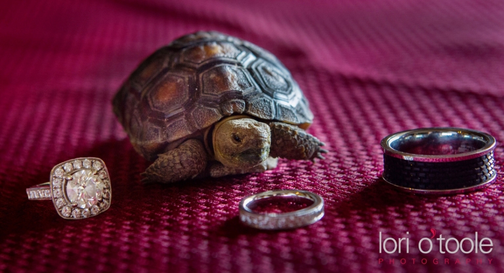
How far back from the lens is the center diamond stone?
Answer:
Approx. 160mm
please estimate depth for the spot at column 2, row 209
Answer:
Approx. 171mm
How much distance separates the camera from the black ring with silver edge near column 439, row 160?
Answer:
Approx. 154mm
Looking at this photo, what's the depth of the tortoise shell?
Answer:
Approx. 177mm
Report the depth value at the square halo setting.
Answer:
Approx. 159mm
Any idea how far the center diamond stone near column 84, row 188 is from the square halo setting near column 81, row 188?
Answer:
Approx. 1mm
